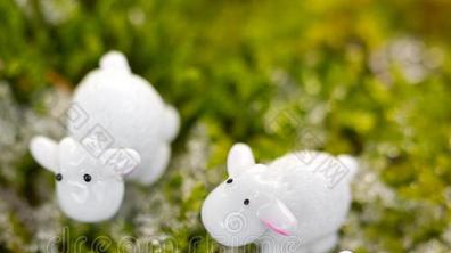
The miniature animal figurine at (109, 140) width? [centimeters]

Around 1.3 centimetres, I'd say.

